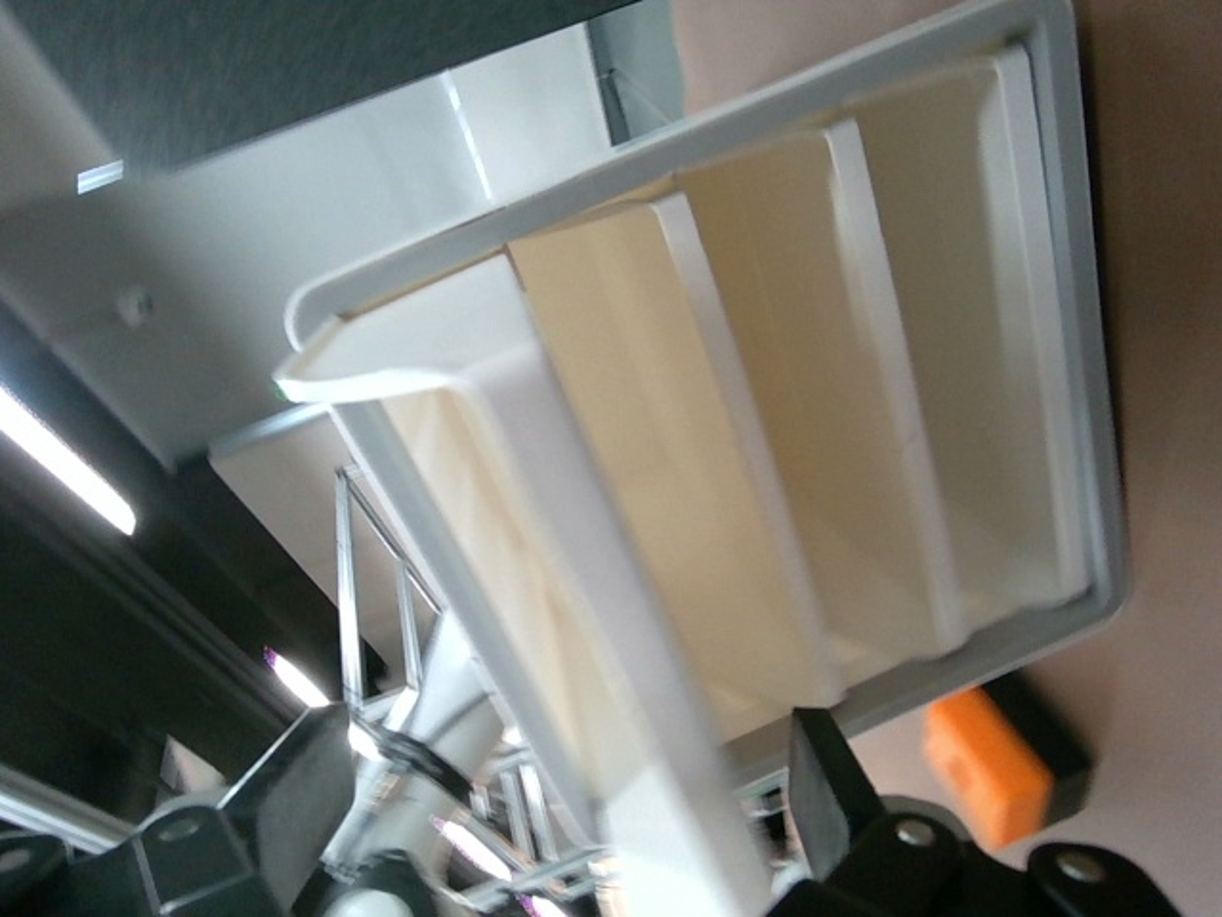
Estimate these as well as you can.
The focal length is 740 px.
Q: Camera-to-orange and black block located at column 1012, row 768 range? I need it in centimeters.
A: 45.9
